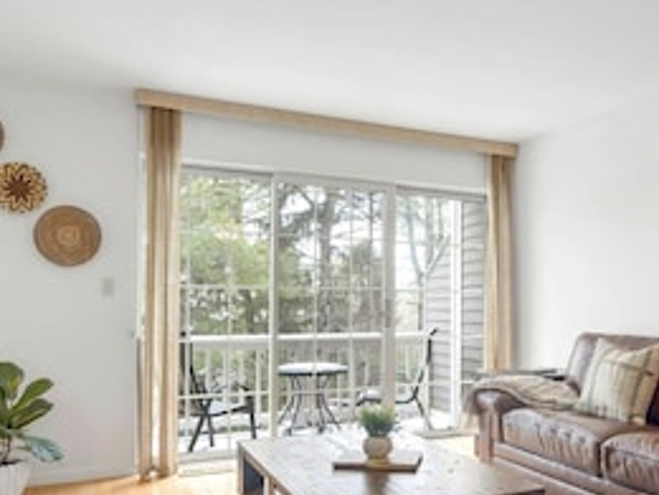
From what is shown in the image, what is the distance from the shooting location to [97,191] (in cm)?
432

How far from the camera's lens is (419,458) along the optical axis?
8.57 feet

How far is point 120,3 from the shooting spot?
317cm

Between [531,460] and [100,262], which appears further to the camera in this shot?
[100,262]

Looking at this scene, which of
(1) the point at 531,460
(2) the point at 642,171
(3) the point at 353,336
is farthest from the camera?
(3) the point at 353,336

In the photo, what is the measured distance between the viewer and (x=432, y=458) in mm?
2669

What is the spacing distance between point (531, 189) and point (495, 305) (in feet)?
3.14

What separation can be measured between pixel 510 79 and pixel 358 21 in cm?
115

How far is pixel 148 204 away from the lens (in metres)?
4.29

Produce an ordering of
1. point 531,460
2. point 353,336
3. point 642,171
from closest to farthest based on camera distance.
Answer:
1. point 531,460
2. point 642,171
3. point 353,336

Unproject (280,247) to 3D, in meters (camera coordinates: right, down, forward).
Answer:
(-0.29, 0.02, 4.66)

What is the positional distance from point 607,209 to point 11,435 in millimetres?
3738

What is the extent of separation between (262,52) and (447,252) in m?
2.44

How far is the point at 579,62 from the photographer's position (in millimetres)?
3539

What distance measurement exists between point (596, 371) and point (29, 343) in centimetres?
323

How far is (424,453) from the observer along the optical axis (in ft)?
9.04

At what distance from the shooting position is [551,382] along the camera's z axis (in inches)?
148

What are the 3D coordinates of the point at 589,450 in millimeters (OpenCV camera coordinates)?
(1211, 941, 2877)

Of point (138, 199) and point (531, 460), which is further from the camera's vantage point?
point (138, 199)

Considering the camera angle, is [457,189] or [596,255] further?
[457,189]

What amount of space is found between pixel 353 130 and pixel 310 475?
282 cm

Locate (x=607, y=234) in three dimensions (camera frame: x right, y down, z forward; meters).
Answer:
(1.87, -0.08, 4.23)

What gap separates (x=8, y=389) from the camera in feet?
12.4
